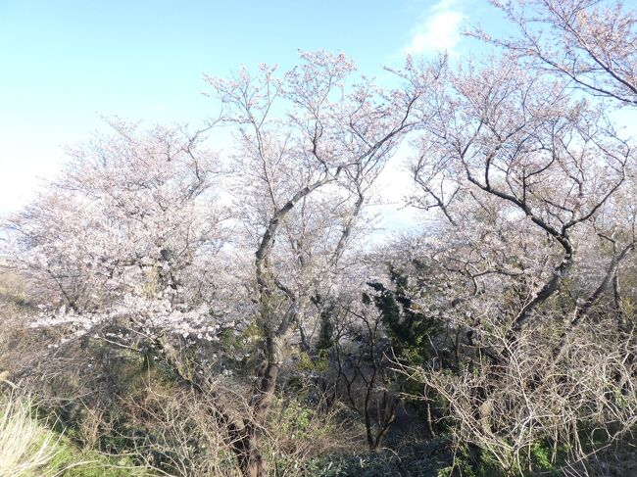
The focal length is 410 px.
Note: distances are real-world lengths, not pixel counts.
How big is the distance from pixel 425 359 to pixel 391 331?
3.90ft

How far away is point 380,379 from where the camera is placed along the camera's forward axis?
13172 mm

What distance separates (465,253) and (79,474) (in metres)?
10.4

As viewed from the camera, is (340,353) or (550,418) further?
(340,353)

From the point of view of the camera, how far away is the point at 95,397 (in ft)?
33.2

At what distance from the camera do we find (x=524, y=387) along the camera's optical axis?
5316mm

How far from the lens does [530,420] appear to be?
509cm

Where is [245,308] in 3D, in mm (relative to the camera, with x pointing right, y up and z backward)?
(-2150, -2049, -12180)

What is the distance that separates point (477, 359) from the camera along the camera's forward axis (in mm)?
8758

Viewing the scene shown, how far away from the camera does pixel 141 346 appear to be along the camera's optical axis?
40.7 ft

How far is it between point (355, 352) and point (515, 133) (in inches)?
403

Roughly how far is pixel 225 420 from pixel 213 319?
173 inches

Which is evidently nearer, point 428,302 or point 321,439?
point 321,439

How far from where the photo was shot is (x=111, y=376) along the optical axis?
11.0 m

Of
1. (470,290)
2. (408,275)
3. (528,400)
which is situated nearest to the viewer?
(528,400)

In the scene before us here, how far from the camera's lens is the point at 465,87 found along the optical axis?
9.22 meters

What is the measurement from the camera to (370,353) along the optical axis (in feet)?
39.3

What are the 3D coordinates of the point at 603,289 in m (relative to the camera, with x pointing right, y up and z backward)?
(5.67, -1.01, -8.23)

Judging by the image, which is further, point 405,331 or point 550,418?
point 405,331

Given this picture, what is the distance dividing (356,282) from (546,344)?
828 cm

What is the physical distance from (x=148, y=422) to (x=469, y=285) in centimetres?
826

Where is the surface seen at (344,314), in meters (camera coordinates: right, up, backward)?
(0.92, -2.71, -14.64)

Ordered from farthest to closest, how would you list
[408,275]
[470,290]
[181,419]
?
[408,275] → [470,290] → [181,419]
